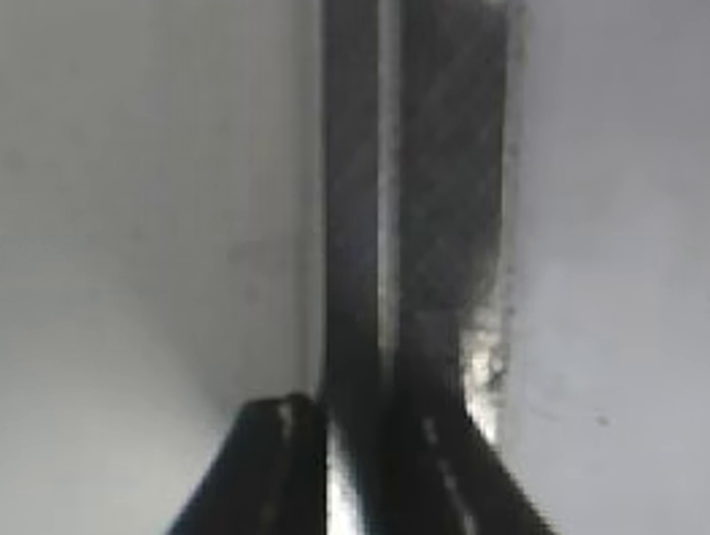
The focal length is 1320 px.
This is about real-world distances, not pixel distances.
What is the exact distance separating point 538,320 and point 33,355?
0.155 feet

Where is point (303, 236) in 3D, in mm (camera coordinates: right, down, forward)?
(-5, -3, 118)

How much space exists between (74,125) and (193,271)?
0.018 m

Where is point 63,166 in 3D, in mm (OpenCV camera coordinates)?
(-26, -9, 117)

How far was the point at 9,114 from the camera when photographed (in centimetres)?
11.5

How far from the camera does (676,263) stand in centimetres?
12.3

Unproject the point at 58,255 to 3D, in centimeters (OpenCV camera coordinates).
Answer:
(-2.7, -0.1, 12.1)

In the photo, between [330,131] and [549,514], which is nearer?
[330,131]

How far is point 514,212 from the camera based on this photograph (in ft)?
0.381

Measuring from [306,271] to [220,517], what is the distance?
0.097 feet

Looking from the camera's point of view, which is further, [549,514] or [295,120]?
[549,514]

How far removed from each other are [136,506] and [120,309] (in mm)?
22

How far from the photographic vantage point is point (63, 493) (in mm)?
133

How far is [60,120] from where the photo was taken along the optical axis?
115 mm

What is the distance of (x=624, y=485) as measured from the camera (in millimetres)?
135

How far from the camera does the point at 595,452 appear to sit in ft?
0.431

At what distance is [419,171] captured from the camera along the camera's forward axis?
112 millimetres

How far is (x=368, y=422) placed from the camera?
0.393ft

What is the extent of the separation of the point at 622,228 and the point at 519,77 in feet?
0.062
